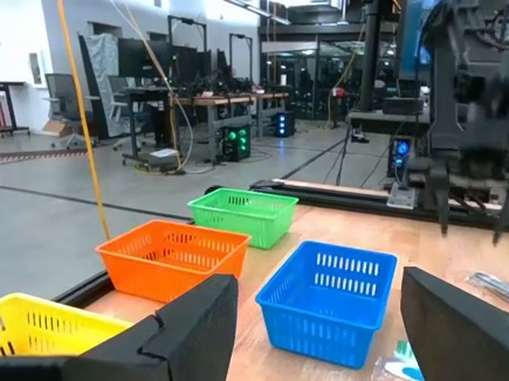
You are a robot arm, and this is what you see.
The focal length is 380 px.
> How far are the gripper fingertips from the blue plastic tray at (322,298), in cm?
approx. 34.7 centimeters
> Is 80 centimeters more than the distance from the fingertips to the yellow tray at (23,326)?
yes
